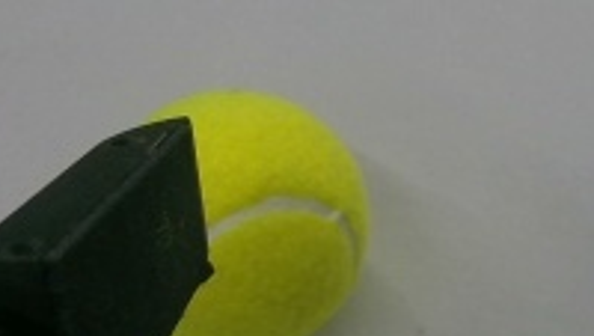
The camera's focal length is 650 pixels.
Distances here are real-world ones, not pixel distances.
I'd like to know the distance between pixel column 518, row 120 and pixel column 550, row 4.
~7.3 centimeters
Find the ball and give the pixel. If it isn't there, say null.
column 271, row 233
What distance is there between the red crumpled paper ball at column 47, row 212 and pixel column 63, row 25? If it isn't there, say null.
null
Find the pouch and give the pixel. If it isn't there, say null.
null
